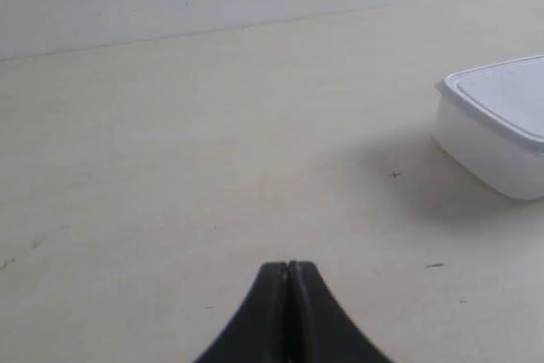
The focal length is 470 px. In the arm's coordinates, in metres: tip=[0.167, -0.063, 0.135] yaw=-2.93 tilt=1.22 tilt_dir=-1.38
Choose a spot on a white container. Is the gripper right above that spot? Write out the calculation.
White container: pixel (522, 122)
Where the gripper would land: below the picture
Error right in the picture ≈ 0.199 m
Error up in the picture ≈ 0.246 m
Picture right, in the arm's axes = (cos(yaw), sin(yaw)) = (cos(-2.93), sin(-2.93)) = (-0.978, -0.210)
Picture up, in the arm's axes = (-sin(yaw), cos(yaw)) = (0.210, -0.978)
Move = error right · picture right + error up · picture up = 0.199 · (-0.978, -0.210) + 0.246 · (0.210, -0.978) = (-0.143, -0.282) m
Goal = tip + move = (0.167, -0.063) + (-0.143, -0.282) = (0.024, -0.345) m
Distance to move = √((-0.143)² + (-0.282)²) = 0.316 m
Lined up (within 0.02 m)? 0.316 ≥ 0.02, so no
